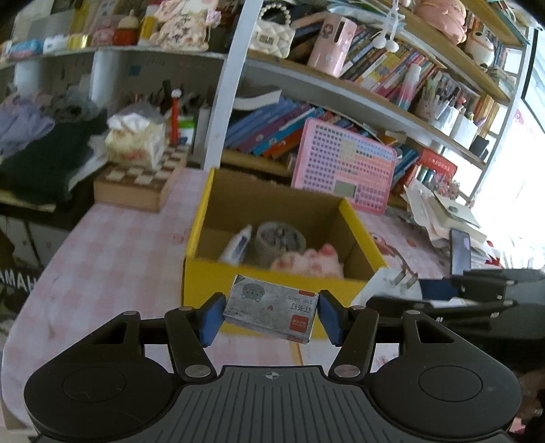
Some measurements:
Operator: Tell me how much more distant pixel (265, 354) is than pixel (224, 264).
Robot: Something like 6.2 cm.
Operator: Tell me how much more distant pixel (302, 123) is than pixel (199, 273).
Robot: Something like 44.9 cm.
Operator: Tell me how much more distant pixel (463, 227) is than pixel (297, 245).
Robot: Something like 19.7 cm.
